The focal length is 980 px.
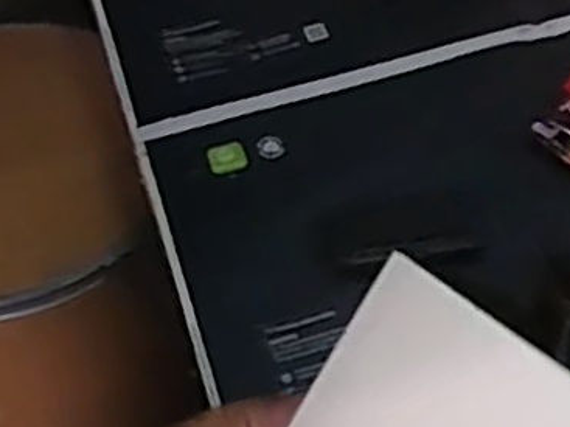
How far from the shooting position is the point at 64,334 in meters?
1.004

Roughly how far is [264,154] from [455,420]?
0.399 meters

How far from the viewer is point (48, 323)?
3.262 ft

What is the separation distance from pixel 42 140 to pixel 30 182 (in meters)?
0.048

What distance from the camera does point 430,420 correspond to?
0.360 meters

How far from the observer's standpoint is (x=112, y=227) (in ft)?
3.142

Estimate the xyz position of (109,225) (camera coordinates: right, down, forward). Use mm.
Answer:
(-170, 12, 961)

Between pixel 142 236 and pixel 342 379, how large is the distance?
0.578 m

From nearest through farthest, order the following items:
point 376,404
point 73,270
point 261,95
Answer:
1. point 376,404
2. point 261,95
3. point 73,270

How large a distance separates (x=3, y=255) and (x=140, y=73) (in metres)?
0.283

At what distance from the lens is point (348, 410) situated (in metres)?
0.382

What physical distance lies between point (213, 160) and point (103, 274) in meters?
0.278

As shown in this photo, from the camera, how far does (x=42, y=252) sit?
0.963 metres

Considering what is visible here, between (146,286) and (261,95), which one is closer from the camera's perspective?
(261,95)

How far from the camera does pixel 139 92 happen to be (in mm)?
775

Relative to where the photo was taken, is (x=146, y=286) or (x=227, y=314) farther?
(x=146, y=286)

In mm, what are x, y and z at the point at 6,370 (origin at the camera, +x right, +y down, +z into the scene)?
(-291, 165, 1046)

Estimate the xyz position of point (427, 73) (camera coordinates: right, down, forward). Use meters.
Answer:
(0.112, -0.110, 0.765)

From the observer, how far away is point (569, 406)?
335mm

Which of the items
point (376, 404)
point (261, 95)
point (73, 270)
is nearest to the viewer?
point (376, 404)

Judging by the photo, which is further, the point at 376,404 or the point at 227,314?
the point at 227,314

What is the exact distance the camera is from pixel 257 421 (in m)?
0.403
